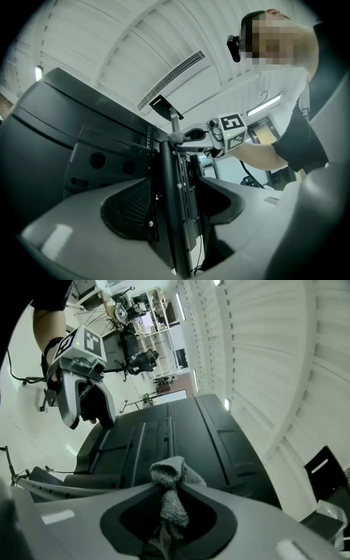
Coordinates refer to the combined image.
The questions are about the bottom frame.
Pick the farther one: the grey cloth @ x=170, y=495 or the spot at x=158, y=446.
The spot at x=158, y=446.

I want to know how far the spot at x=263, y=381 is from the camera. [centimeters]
139.7 centimeters.

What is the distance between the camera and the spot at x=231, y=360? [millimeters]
2142 millimeters.

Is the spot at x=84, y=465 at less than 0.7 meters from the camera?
Yep.

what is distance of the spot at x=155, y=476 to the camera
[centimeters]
9.7 centimeters.

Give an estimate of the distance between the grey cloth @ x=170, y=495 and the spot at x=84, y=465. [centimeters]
44.3 centimeters.

